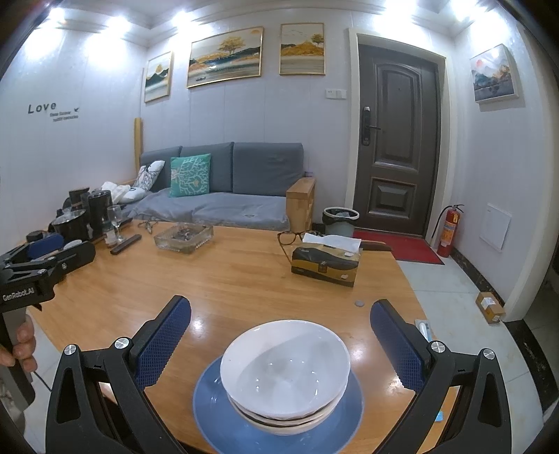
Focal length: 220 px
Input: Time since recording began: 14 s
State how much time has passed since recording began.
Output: 14 s
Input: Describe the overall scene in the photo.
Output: A gripper with two dark, blue-padded fingers is held over a wooden table with white bowls stacked on a blue plate. Behind the table are a grey-blue sofa, framed landscape pictures on white walls and a dark door. A person's hand holding some black equipment shows at the left edge.
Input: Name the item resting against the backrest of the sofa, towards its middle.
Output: a teal patterned cushion
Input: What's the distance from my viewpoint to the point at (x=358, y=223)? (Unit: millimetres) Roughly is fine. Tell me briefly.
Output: Maybe 2055 mm.
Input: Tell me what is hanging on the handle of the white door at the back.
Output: The door at the back is dark brown, not white, and nothing is hanging on its handle.
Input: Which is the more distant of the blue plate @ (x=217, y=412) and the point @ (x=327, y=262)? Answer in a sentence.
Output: The point @ (x=327, y=262) is the farther one.
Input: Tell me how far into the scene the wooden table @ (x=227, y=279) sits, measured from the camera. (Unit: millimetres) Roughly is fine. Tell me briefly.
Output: Close to 487 mm.
